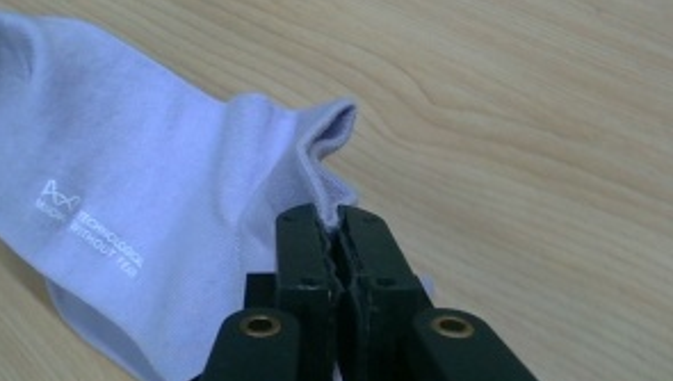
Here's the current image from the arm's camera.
Prompt: which of the spot at (x=544, y=69) and the spot at (x=482, y=363) does the camera see from farther away
Tell me briefly.
Response: It's the spot at (x=544, y=69).

Prompt: How far away does the spot at (x=477, y=65) sit from the point where this was shot? Tell me briefly.
Response: It's about 247 mm away.

Prompt: So how far is the spot at (x=439, y=37) from the spot at (x=350, y=354)? Tell me briefly.
Response: Approximately 211 mm.

Prompt: From this vantage point, how far off is the spot at (x=151, y=295)? Tell me briefly.
Response: I'd say 133 mm.

Prompt: What is the depth separation between the spot at (x=350, y=354) and the spot at (x=439, y=37), the farther of the two? Tell me briefly.
Response: 178 mm.

